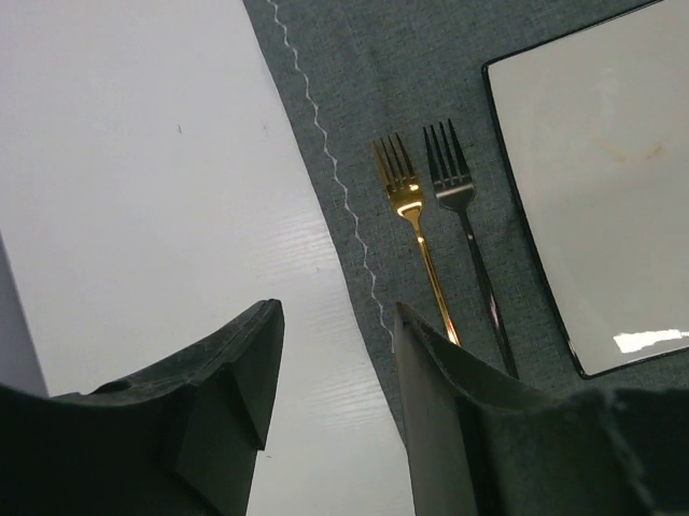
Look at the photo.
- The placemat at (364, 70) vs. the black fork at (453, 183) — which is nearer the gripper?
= black fork
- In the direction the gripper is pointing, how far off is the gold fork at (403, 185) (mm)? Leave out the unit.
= 151
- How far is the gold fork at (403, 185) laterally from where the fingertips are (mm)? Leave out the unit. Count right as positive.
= 41
